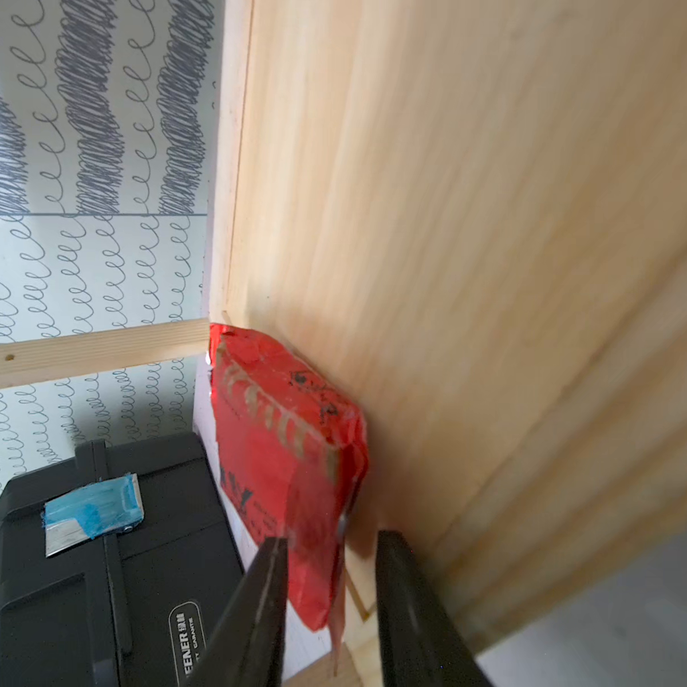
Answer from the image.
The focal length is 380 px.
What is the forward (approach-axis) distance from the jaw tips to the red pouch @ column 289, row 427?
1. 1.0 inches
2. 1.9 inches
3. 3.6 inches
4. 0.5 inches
4.
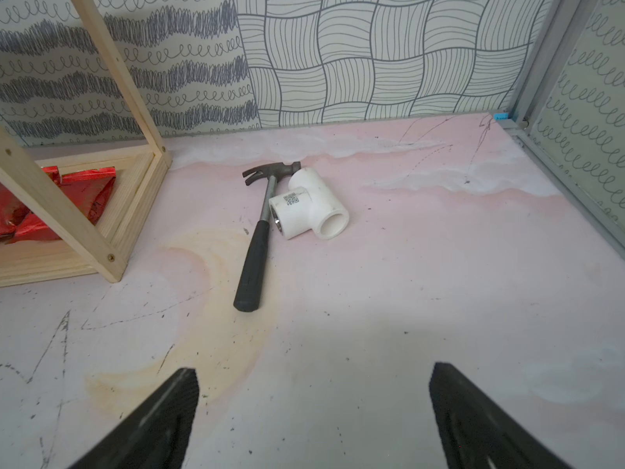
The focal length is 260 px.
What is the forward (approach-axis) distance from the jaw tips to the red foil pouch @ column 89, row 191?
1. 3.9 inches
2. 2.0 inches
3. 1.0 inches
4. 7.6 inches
4.
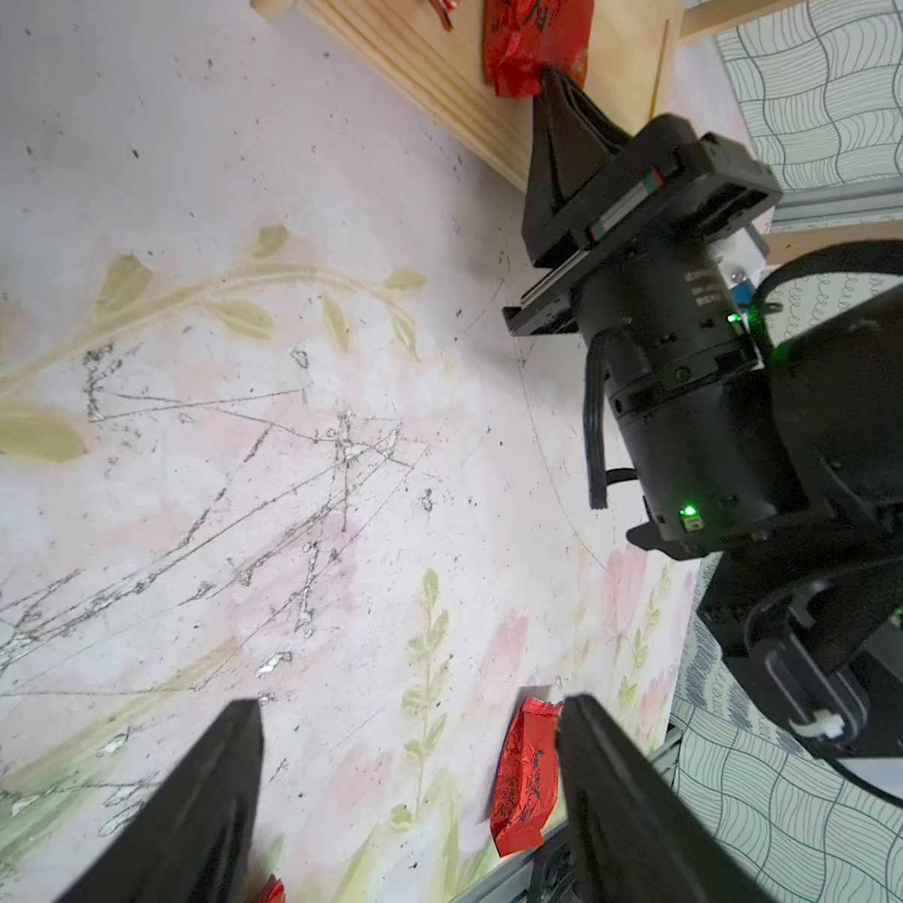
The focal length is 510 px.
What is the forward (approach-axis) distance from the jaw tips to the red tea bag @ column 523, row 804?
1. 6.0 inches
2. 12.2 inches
1.
